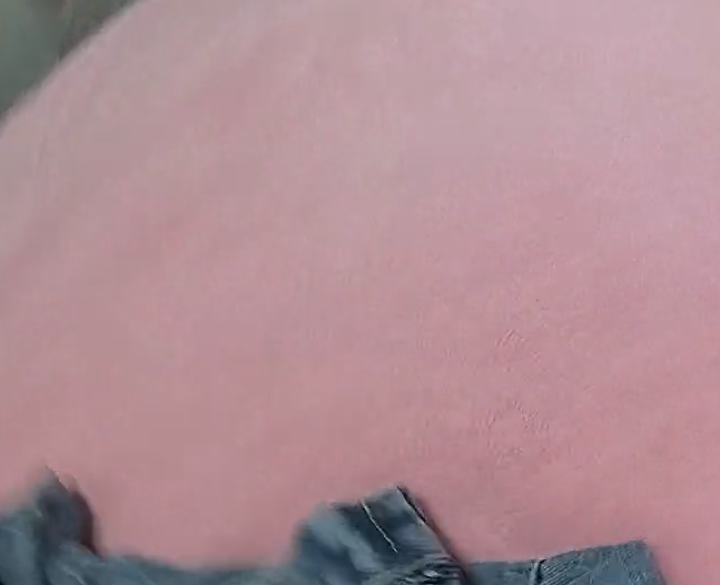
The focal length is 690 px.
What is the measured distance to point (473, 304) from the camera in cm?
28.9

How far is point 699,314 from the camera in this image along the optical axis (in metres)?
0.233

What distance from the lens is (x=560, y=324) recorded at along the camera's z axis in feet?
0.859

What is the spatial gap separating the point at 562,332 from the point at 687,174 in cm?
9.9

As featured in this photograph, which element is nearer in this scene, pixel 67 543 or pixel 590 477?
pixel 590 477

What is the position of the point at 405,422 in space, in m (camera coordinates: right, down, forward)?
(0.018, 0.052, 0.269)

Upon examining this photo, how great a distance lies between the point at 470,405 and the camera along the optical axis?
0.259m

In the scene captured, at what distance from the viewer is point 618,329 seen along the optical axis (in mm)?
248

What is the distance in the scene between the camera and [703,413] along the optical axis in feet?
0.689

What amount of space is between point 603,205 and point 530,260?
0.140 feet

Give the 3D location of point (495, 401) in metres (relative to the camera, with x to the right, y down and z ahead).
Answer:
(0.052, 0.041, 0.254)

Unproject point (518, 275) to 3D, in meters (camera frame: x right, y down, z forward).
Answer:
(0.067, -0.009, 0.288)

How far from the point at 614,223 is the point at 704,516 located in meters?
0.135

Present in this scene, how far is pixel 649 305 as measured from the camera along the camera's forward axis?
0.247m

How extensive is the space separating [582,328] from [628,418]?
0.146 ft

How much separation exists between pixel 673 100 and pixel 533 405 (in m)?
0.182

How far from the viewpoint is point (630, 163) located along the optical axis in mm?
298

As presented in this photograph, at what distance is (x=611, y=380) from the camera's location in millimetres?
236
